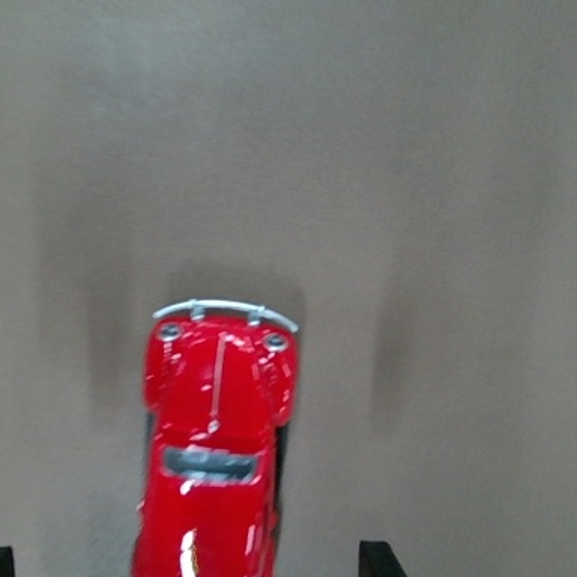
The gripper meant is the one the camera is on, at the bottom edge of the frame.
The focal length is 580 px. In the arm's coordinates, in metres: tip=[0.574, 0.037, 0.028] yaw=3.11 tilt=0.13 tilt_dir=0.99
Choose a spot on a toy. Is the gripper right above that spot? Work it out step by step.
Toy: at (212, 480)
Where the gripper would land: (190, 555)
Error right in the image ≈ 0.006 m
Error up in the image ≈ 0.023 m
Image right, in the arm's axes = (cos(yaw), sin(yaw)) = (cos(3.11), sin(3.11)) = (-1.000, 0.032)
Image up, in the arm's axes = (-sin(yaw), cos(yaw)) = (-0.032, -1.000)
Move = error right × image right + error up × image up = 0.006 × (-1.000, 0.032) + 0.023 × (-0.032, -1.000) = (-0.007, -0.023) m
Goal = tip + move = (0.574, 0.037) + (-0.007, -0.023) = (0.567, 0.014) m
Distance to move = √((-0.007)² + (-0.023)²) = 0.024 m
Lined up (within 0.02 m)? 0.024 ≥ 0.02, so no
